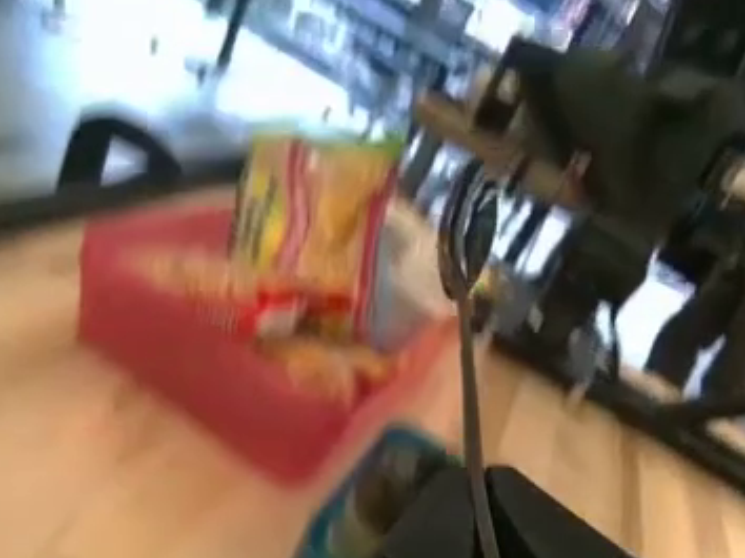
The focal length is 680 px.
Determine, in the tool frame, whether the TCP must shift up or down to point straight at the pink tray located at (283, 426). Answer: Move the gripper down.
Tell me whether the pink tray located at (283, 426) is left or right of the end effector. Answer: Looks like left.
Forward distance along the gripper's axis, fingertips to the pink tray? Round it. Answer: 23 centimetres forward.
